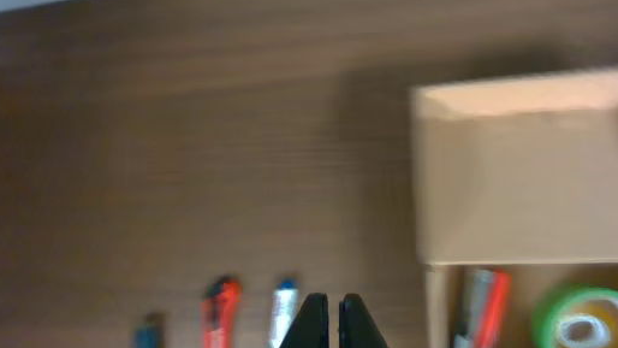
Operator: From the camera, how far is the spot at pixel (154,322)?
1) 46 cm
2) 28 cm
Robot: 1
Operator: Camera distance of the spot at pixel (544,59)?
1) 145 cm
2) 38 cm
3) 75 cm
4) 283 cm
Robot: 2
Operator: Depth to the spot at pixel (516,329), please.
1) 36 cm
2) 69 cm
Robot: 1
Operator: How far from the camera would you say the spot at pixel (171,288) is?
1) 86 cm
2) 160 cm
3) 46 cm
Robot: 3
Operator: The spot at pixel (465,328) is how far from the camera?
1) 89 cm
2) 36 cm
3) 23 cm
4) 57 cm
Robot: 2
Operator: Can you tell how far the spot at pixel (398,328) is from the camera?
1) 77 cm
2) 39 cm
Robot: 2
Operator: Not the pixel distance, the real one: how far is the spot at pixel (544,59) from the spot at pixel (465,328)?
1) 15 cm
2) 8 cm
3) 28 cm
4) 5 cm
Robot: 3
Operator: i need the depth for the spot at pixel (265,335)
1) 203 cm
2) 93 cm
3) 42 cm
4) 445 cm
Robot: 3
